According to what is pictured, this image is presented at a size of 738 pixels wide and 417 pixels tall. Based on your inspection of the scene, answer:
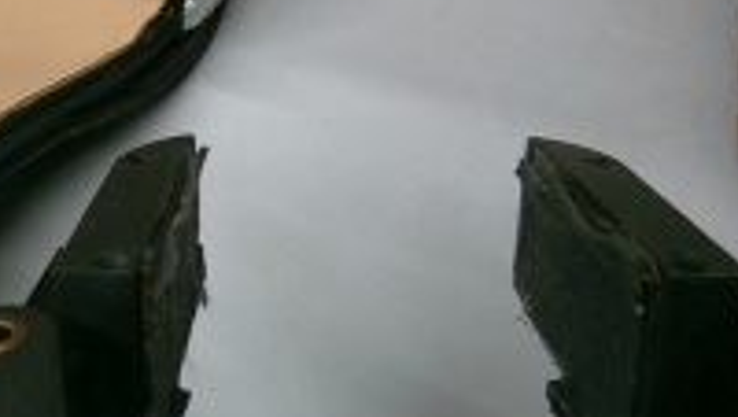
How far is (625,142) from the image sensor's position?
15.7 cm

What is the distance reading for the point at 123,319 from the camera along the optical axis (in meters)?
0.071

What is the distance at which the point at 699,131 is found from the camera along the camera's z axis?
157 millimetres

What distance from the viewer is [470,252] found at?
0.485ft

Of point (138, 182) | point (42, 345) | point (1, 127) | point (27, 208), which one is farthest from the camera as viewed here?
point (27, 208)

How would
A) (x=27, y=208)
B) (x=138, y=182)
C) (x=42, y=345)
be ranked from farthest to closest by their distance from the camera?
(x=27, y=208)
(x=138, y=182)
(x=42, y=345)

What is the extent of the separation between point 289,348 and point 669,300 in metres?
0.083

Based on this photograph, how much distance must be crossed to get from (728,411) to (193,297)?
5.5 centimetres

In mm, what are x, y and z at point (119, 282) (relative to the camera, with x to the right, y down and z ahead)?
(-22, 7, 70)

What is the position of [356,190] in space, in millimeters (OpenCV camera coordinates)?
(-3, -4, 157)

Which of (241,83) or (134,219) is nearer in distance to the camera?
(134,219)

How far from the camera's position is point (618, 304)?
0.076 metres

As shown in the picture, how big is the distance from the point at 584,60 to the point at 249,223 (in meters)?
0.077

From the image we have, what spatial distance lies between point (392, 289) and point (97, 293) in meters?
0.080

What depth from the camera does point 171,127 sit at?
0.559 feet

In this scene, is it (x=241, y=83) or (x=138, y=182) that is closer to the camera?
(x=138, y=182)

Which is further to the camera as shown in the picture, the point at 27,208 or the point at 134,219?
the point at 27,208

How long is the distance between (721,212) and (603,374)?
0.079 m

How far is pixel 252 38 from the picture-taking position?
18.2 centimetres

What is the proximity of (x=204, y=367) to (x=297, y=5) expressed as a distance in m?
0.089

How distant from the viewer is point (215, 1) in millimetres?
172

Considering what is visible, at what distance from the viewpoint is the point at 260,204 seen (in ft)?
0.517

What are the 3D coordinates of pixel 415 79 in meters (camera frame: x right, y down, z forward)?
(0.009, -0.028, 0.171)
